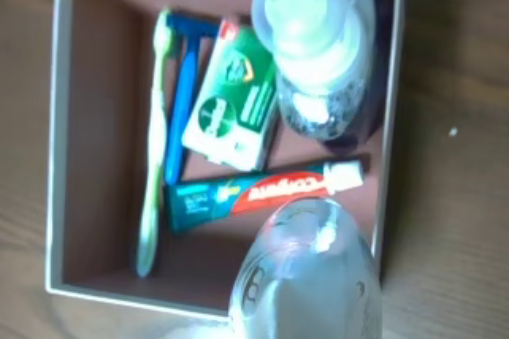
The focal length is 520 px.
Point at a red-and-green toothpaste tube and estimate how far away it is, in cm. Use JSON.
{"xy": [208, 200], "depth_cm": 36.0}
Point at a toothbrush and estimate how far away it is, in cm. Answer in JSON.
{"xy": [164, 34], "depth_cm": 34.5}
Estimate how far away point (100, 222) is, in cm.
35.8
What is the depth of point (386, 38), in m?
0.264
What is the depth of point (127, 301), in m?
0.292
